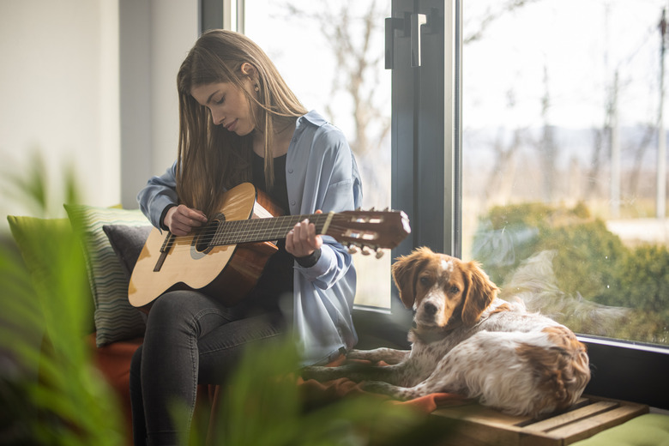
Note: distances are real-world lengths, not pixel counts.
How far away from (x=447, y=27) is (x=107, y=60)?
147 cm

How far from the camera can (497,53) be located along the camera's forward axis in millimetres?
1387

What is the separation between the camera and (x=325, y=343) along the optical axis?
1.38m

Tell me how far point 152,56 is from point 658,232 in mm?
2032

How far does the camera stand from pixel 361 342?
159cm

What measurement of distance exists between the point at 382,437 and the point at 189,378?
1.00 meters

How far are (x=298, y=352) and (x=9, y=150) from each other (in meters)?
2.07

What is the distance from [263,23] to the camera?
6.48ft

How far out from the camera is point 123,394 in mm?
1534

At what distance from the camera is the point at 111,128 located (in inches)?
89.4

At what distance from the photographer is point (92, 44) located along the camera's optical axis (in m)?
2.18

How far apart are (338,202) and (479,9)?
631 mm

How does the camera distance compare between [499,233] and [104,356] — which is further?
[104,356]

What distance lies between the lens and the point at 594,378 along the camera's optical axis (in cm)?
119

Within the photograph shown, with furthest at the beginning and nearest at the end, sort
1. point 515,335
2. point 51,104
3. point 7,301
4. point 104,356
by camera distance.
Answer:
1. point 51,104
2. point 104,356
3. point 515,335
4. point 7,301

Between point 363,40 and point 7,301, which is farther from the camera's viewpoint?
point 363,40

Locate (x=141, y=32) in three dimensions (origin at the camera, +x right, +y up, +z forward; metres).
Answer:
(-0.82, 0.81, 2.34)

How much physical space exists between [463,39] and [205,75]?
0.69 meters

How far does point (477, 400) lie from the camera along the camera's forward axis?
3.43 ft

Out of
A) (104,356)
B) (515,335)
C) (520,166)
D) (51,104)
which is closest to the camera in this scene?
(515,335)

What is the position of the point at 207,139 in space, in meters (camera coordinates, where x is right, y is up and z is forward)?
(-0.35, 0.23, 1.53)

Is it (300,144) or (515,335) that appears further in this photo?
(300,144)

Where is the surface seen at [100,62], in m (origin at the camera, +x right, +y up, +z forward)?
(-0.94, 0.65, 2.21)
